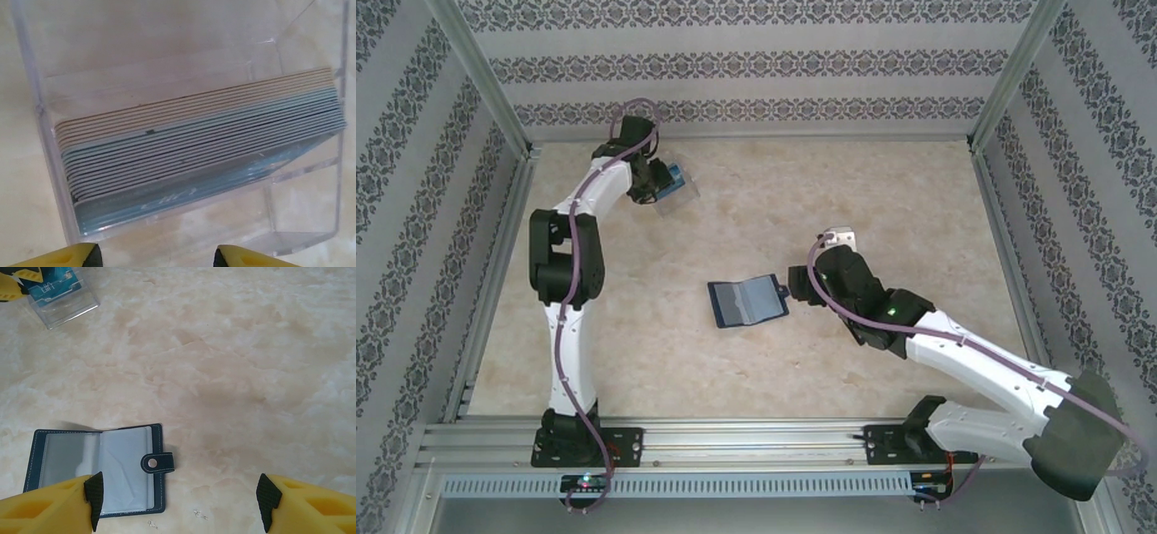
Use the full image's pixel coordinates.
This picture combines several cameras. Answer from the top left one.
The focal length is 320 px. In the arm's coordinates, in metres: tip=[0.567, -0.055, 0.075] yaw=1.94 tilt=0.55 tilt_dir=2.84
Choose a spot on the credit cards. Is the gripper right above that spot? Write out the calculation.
Credit cards: pixel (200, 137)
Spot straight below the gripper: (113, 213)
Gap right in the image ≈ 0.011 m
Gap up in the image ≈ 0.036 m
Image right, in the arm's axes = (cos(yaw), sin(yaw)) = (cos(1.94), sin(1.94)) = (-0.361, 0.933)
Image up, in the arm's axes = (-sin(yaw), cos(yaw)) = (-0.933, -0.361)
Move = gap right * image right + gap up * image up = 0.011 * (-0.361, 0.933) + 0.036 * (-0.933, -0.361) = (-0.038, -0.003) m
Target = tip + move = (0.567, -0.055) + (-0.038, -0.003) = (0.529, -0.058) m
Distance to move = sqrt((-0.038)^2 + (-0.003)^2) = 0.038 m
Lined up (within 0.02 m)? 0.038 >= 0.02, so no
